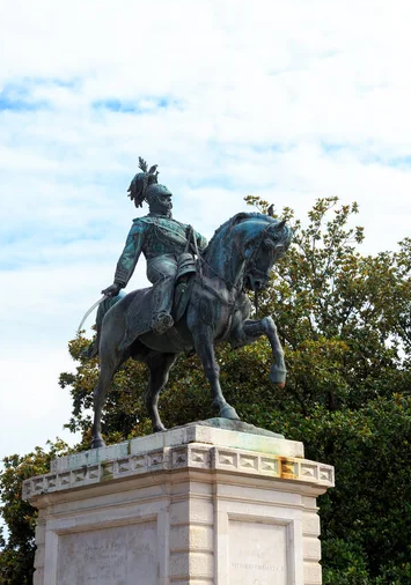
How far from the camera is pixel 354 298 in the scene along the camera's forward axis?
2657 cm

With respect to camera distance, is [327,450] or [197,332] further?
[327,450]

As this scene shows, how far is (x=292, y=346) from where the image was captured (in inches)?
996

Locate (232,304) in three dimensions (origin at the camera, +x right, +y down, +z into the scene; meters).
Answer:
(0.30, 0.14, 11.26)

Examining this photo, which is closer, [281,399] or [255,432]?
[255,432]

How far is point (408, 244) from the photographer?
2773 cm

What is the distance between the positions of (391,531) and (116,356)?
1169 centimetres

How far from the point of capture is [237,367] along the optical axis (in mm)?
23746

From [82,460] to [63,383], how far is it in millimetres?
18339

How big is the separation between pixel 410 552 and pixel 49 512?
11739 mm

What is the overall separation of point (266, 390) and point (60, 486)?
1276 cm

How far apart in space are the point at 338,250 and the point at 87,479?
17.3m

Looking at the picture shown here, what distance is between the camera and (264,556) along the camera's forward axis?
34.1 ft

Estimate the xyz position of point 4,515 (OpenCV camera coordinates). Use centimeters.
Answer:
(-501, 554, 2506)

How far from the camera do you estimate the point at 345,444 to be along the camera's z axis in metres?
22.2

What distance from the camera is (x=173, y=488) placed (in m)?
10.2

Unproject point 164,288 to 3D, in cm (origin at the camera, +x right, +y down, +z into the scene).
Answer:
(-46, -5, 1150)

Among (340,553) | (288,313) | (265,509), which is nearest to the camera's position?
(265,509)

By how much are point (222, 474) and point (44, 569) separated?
2.77 metres

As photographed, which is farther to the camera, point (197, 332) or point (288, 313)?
point (288, 313)

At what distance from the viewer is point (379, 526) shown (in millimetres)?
21939

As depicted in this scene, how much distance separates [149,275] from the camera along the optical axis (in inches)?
477

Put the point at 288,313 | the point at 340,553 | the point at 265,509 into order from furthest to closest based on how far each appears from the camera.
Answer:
the point at 288,313 → the point at 340,553 → the point at 265,509
